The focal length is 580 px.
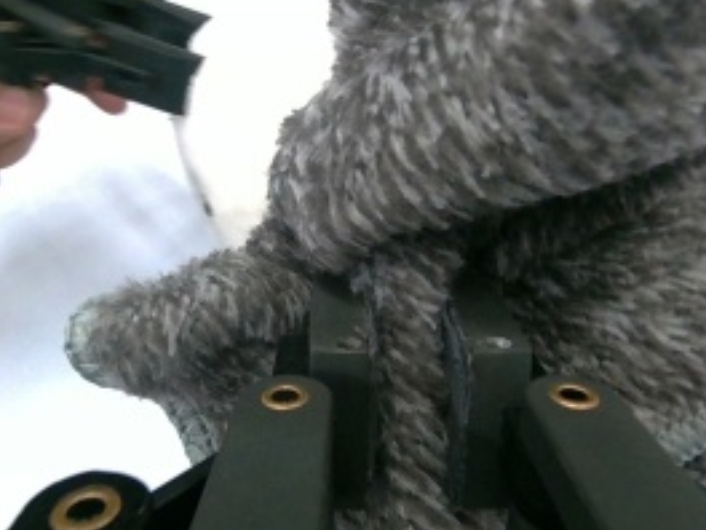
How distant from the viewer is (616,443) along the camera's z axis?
0.207 ft

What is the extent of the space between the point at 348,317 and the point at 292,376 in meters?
0.013

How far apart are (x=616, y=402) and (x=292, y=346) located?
4.5 centimetres

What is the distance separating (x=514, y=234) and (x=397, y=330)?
0.081 feet

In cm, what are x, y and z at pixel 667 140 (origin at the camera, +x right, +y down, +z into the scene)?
(3.8, -1.5, 7.0)

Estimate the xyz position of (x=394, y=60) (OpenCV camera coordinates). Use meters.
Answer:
(0.006, -0.028, 0.080)

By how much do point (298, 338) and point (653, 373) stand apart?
53mm

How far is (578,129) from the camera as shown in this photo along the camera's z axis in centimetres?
7.8

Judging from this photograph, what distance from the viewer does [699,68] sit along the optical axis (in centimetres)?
6.5

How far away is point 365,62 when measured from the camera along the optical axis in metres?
0.085

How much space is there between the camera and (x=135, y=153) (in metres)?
0.405

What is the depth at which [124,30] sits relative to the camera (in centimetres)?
21.6

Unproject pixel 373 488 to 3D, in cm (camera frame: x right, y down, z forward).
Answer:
(0.3, 3.3, 8.5)

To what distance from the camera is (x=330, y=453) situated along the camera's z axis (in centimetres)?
6.2

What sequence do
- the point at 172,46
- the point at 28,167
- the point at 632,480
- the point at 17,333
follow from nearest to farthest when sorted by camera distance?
the point at 632,480 → the point at 172,46 → the point at 17,333 → the point at 28,167

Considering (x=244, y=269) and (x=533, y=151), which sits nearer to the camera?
(x=533, y=151)

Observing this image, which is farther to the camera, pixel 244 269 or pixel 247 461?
pixel 244 269

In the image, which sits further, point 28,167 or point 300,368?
point 28,167

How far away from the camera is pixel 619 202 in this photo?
3.46 inches

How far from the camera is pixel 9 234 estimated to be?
39.6cm

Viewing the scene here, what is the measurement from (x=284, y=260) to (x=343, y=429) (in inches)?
1.21

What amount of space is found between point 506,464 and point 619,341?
0.027m

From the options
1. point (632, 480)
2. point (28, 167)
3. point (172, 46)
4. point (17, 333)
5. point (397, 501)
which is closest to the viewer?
point (632, 480)
